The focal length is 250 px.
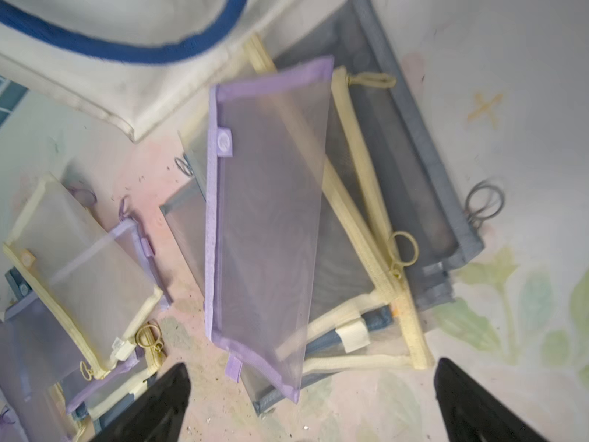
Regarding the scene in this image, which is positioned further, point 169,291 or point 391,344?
point 169,291

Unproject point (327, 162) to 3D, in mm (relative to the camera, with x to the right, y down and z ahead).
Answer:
(26, -42, 192)

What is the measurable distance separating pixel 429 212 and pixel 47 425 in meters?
0.563

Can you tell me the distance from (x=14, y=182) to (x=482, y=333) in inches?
26.73

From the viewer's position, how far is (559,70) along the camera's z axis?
0.169 meters

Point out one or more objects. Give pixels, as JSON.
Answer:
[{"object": "purple-trimmed pouch", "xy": [267, 229]}]

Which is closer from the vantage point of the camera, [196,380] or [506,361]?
[506,361]

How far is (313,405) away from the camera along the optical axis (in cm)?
22.7

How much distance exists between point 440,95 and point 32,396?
63.0 centimetres

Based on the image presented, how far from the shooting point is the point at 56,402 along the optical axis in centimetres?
35.8

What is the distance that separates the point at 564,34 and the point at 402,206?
0.154 m

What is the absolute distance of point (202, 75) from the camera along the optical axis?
0.284m

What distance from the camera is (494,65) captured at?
182mm

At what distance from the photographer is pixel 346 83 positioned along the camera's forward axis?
19.4cm

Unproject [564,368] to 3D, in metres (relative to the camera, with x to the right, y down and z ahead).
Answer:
(0.187, 0.096, 0.161)

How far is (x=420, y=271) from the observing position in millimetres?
192

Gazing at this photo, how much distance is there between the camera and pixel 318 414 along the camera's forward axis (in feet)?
0.739
